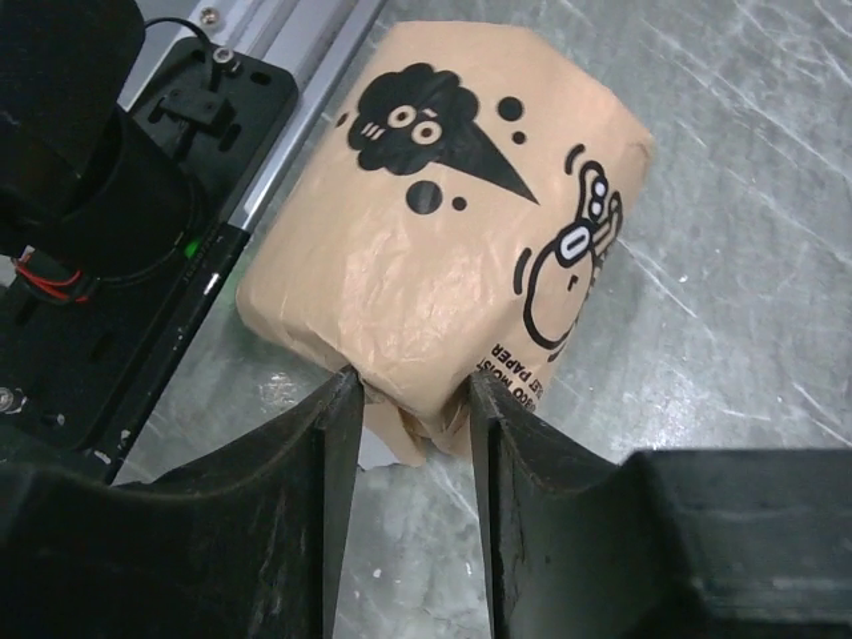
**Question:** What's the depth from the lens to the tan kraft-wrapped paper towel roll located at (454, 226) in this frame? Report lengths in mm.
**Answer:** It's roughly 142 mm from the lens.

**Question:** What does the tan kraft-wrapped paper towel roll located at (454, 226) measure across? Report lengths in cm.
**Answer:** About 9.6 cm, judging by the image.

